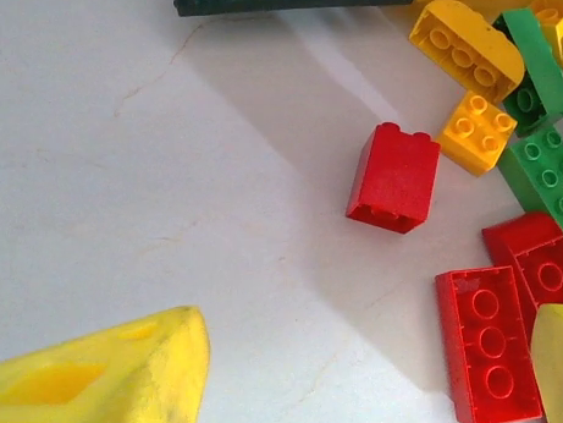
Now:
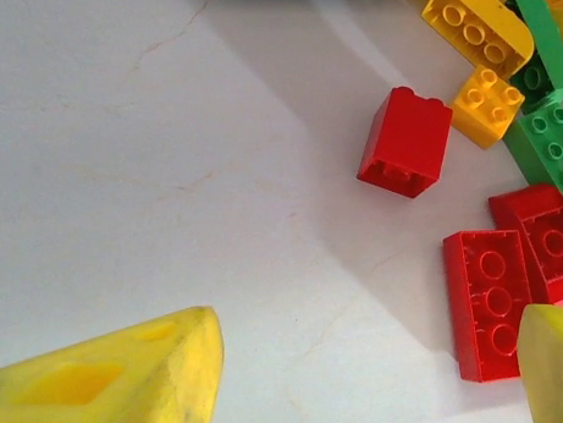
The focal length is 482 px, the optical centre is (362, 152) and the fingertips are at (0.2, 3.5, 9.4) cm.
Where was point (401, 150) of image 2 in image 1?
[387, 191]
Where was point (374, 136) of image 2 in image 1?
[360, 175]
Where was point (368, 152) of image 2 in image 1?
[354, 192]
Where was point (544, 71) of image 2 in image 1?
[536, 94]
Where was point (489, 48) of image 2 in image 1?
[478, 71]
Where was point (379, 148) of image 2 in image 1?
[364, 191]
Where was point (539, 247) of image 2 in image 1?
[533, 282]
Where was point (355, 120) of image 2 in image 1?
[343, 154]
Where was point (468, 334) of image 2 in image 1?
[462, 376]
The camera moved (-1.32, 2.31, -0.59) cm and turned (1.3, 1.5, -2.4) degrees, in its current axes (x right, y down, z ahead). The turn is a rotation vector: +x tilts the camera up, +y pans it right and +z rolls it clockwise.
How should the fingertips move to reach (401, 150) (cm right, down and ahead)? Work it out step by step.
Same point in image 1: (387, 191)
Lens distortion: small
Without the rotation = (387, 191) rotated by (-1.3, -1.5, 2.4) degrees = (373, 203)
Disparity in y = 203 - 150 = 53 px
Pixels from centre = 203 - 152 = 51 px
Depth = (focal length × move down - pixels from centre × move ahead) / disparity = (482 × 2.31 - 51 × (-0.59)) / 53 = (1113.42 - (-30.09)) / 53 = 1143.51 / 53 = 21.6 cm
Right of the camera = (x - centre x) × depth / focal length = (401 - 362) × 21.6 / 482 = 1.7 cm
Down from the camera = (y - centre y) × depth / focal length = (150 - 152) × 21.6 / 482 = -0.1 cm
From the fingertips = (right, down, depth) - fingertips = (1.7, -0.1, 21.6) - (0.2, 3.5, 9.4) = (1.5, -3.6, 12.2) cm
Between the fingers? no
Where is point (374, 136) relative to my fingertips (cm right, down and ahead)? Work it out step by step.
Same point in image 1: (360, 175)
Lens distortion: small
Without the rotation = (360, 175) rotated by (-1.3, -1.5, 2.4) degrees = (346, 186)
Disparity in y = 186 - 136 = 50 px
Pixels from centre = 186 - 152 = 34 px
Depth = (focal length × move down - pixels from centre × move ahead) / disparity = (482 × 2.31 - 34 × (-0.59)) / 50 = (1113.42 - (-20.06)) / 50 = 1133.48 / 50 = 22.7 cm
Right of the camera = (x - centre x) × depth / focal length = (374 - 362) × 22.7 / 482 = 0.6 cm
Down from the camera = (y - centre y) × depth / focal length = (136 - 152) × 22.7 / 482 = -0.8 cm
From the fingertips = (right, down, depth) - fingertips = (0.6, -0.8, 22.7) - (0.2, 3.5, 9.4) = (0.4, -4.3, 13.3) cm
Between the fingers? no
